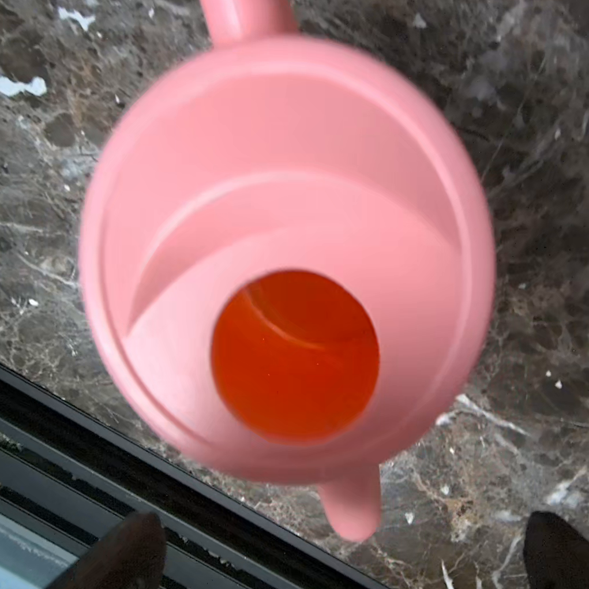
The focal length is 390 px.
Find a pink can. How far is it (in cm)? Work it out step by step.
Location: (287, 247)
Edge pixels: (180, 450), (379, 63)
Size in pixels = √((379 - 180)² + (450 - 63)²) = 435 px
Real size ≈ 9.0 cm
Distance from the camera = focal length × real size / size in pixels = 390 × 9.0 / 435 = 8.1 cm
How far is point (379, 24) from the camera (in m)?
0.183
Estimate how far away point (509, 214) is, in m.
0.194
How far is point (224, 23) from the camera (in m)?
0.099
